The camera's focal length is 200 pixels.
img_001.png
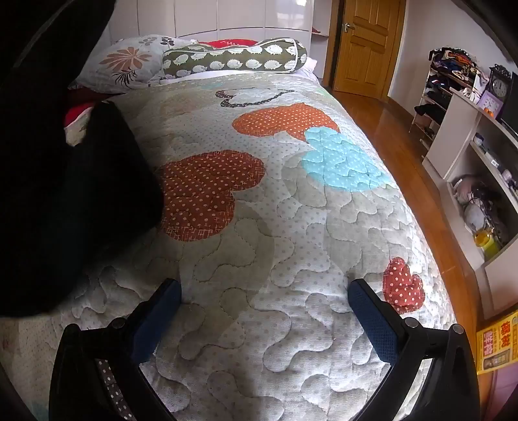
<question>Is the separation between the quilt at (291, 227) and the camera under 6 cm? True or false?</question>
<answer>false</answer>
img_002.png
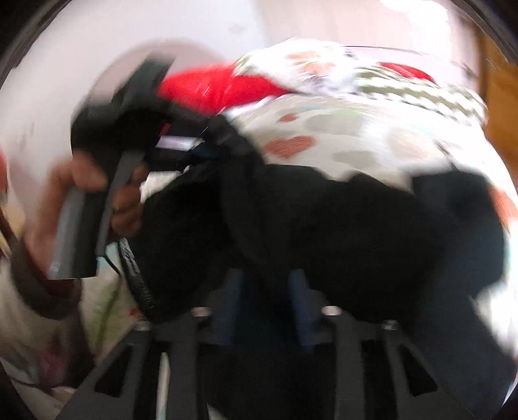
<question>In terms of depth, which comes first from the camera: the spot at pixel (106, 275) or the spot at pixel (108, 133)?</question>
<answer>spot at pixel (108, 133)</answer>
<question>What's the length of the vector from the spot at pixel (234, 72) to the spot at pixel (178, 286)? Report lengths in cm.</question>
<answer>74.0</answer>
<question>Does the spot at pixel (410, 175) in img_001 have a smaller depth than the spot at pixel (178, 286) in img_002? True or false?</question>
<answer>false</answer>
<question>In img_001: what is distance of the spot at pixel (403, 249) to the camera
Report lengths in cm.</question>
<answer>12.1</answer>
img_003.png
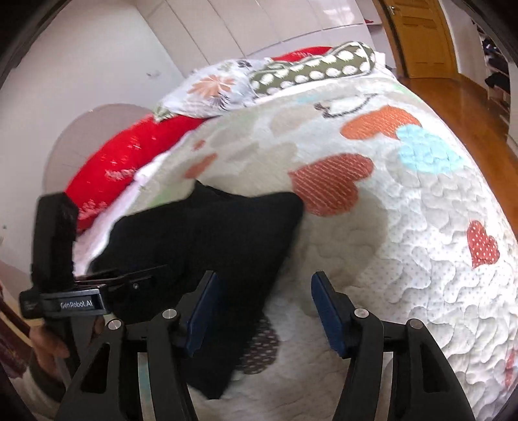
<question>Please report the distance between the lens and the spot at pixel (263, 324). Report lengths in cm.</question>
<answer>13.3</answer>
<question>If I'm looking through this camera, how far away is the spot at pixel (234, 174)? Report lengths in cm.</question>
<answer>29.7</answer>
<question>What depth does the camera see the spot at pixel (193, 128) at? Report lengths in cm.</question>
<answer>73.4</answer>
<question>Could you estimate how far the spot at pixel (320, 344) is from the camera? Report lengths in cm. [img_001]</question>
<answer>8.5</answer>
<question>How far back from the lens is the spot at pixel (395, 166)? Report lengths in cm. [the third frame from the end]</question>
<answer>110.5</answer>
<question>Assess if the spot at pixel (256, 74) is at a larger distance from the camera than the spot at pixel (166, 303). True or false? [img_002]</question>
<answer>true</answer>
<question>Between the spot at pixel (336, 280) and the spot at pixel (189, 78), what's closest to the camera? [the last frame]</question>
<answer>spot at pixel (336, 280)</answer>
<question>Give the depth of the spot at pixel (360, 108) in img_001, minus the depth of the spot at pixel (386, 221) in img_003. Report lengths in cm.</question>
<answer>155.9</answer>
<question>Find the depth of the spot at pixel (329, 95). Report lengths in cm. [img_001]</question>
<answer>32.7</answer>
